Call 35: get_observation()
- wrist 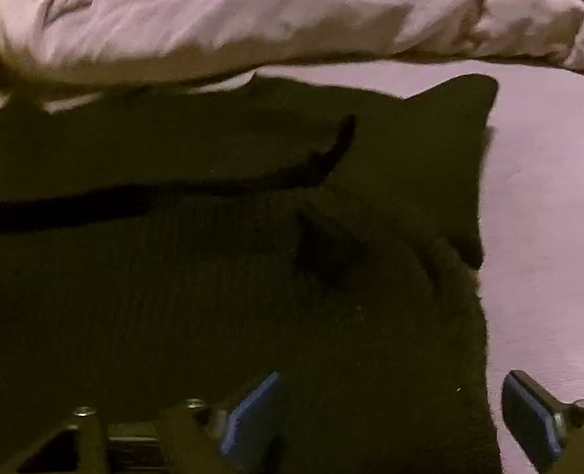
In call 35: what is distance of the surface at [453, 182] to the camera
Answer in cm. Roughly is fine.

29

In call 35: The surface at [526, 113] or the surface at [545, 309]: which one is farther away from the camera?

surface at [526, 113]

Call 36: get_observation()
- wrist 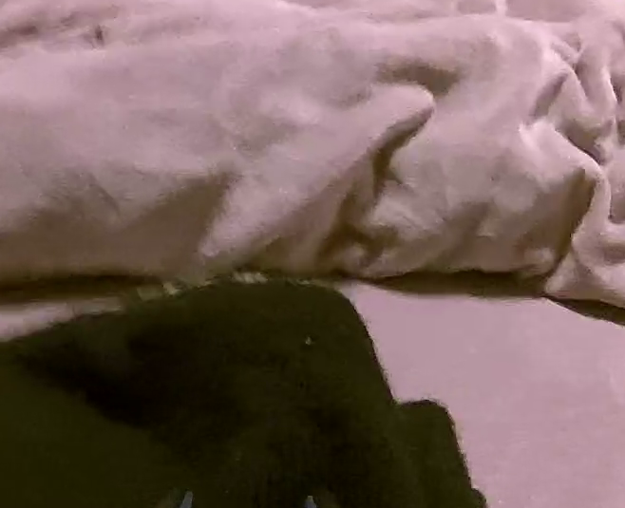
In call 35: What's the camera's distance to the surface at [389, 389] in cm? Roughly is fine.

19

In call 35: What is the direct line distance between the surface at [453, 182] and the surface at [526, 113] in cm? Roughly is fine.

17

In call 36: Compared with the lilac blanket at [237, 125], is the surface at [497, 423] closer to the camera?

Yes.

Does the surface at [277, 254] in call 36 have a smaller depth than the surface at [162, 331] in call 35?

No.

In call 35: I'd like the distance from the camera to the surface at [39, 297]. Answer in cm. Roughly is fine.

27

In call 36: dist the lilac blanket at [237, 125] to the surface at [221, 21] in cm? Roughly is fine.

32

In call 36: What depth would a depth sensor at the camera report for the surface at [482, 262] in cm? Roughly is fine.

39

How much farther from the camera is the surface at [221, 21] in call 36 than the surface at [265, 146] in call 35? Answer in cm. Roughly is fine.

31

